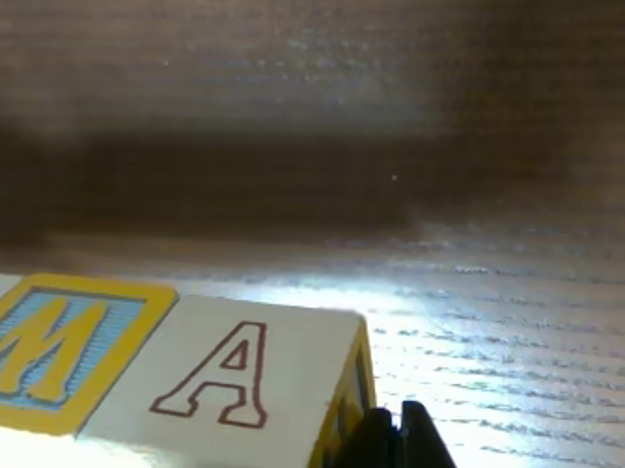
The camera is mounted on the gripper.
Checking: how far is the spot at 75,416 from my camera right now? 3.4 inches
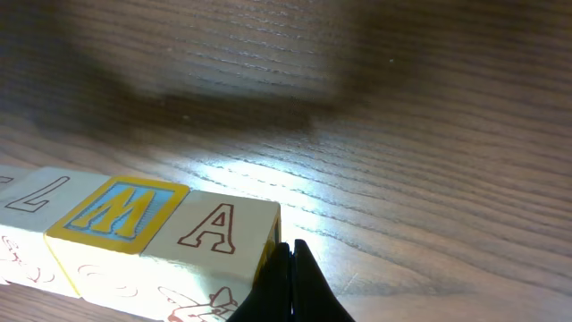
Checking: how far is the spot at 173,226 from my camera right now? 3.6 inches
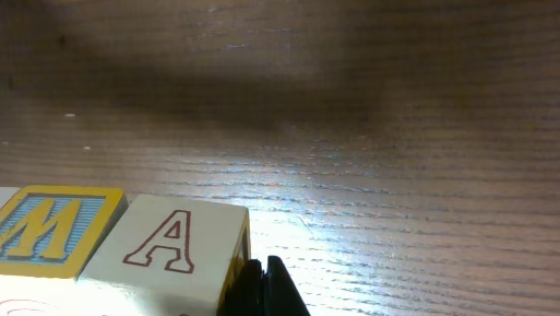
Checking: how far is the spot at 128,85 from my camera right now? 6.2 inches
